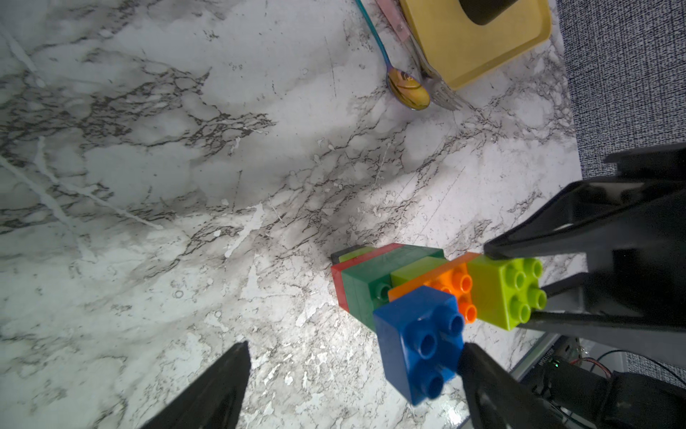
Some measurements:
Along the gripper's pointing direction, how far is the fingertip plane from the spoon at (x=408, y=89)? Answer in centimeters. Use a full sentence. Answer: In the gripper's forward direction, the gap from the tips to the spoon at (x=408, y=89) measures 21.5 cm.
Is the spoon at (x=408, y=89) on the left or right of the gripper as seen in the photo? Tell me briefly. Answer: The spoon at (x=408, y=89) is positioned to the gripper's right.
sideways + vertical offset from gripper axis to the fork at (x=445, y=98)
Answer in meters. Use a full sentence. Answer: It's 0.113 m right and 0.078 m up in the gripper's frame.
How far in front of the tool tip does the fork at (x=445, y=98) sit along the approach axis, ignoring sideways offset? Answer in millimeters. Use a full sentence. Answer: Measured along the approach axis, the fingertips are short of the fork at (x=445, y=98) by 252 mm.
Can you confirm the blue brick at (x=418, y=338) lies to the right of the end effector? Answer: Yep
